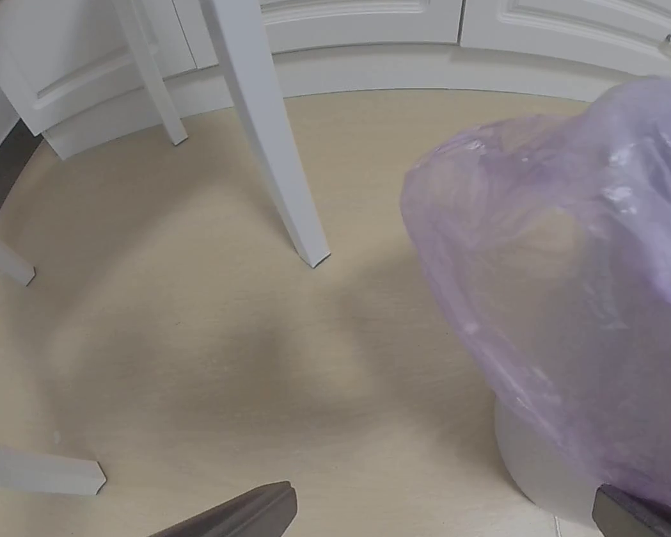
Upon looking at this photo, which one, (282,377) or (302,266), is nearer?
(282,377)

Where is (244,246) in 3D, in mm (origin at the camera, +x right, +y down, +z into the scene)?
(-105, -26, 397)

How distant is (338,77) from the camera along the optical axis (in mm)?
529

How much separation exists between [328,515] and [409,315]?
192mm

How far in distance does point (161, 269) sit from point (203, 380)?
0.527 feet

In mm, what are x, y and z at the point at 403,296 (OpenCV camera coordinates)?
(66, 27, 322)

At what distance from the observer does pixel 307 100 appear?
1.816 ft

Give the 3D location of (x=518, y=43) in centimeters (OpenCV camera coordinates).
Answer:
(24.9, -36.3, 41.8)

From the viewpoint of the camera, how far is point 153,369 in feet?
1.102

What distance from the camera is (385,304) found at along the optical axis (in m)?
0.321

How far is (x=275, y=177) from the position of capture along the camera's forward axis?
262 millimetres

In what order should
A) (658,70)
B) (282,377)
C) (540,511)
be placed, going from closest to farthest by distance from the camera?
(540,511) → (282,377) → (658,70)

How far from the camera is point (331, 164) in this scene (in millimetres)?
450

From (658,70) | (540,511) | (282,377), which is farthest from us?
(658,70)

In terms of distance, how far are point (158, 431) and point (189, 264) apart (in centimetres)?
18.7

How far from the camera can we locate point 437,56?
47.4cm

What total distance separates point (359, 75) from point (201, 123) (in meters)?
0.275

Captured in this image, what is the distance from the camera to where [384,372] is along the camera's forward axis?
28.4 cm

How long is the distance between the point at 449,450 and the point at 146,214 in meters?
0.488

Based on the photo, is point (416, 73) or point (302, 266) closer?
point (302, 266)

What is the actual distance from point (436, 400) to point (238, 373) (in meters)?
0.187

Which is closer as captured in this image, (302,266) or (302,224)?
(302,224)

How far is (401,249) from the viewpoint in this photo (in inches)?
13.93
